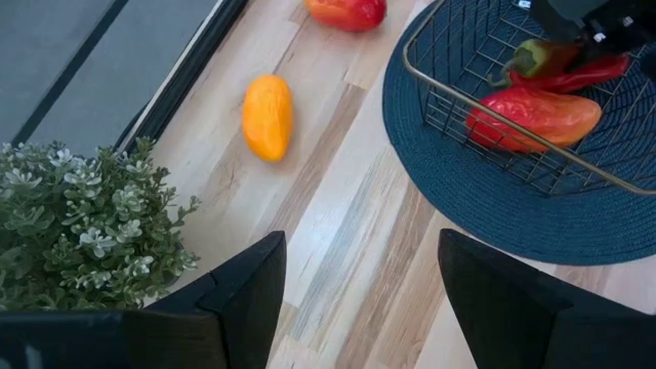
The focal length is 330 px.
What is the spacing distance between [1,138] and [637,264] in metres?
2.274

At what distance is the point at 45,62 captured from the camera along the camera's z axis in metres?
1.669

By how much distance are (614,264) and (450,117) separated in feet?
0.739

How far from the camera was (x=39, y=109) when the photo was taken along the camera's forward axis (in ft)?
5.210

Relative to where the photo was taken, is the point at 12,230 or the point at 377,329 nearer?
the point at 12,230

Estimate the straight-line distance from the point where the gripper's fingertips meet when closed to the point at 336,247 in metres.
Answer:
0.268

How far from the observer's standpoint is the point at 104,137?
148.3cm

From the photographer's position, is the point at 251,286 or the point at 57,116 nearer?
the point at 251,286

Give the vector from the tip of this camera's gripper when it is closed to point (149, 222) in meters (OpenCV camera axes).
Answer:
(-0.155, 0.009, 0.152)

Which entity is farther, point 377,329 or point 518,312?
point 377,329

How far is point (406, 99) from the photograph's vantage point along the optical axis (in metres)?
0.410

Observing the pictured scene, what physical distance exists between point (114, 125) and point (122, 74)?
0.896 ft

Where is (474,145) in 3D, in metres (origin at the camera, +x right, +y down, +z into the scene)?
(0.165, -0.050, 0.382)

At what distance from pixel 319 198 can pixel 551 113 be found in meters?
0.256

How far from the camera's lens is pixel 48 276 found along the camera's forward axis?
0.727 ft

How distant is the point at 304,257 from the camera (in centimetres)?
37.5

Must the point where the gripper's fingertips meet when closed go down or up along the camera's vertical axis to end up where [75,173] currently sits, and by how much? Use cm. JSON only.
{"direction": "up", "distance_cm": 2.9}

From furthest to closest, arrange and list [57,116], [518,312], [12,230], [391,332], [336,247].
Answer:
[57,116]
[336,247]
[391,332]
[12,230]
[518,312]

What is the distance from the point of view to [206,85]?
45.5cm

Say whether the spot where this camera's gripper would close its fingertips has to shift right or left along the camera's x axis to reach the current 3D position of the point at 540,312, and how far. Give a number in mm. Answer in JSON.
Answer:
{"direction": "right", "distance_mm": 28}

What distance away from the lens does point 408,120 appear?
1.319 feet

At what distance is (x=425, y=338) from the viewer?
0.336 meters

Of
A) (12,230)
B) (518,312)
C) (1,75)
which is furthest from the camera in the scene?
(1,75)

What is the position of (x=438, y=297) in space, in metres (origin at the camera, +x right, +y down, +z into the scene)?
(0.111, 0.115, 0.345)

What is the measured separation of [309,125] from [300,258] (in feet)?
0.540

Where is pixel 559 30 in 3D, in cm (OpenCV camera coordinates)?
(17.6, -12.2, 25.3)

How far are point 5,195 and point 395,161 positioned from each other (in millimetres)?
337
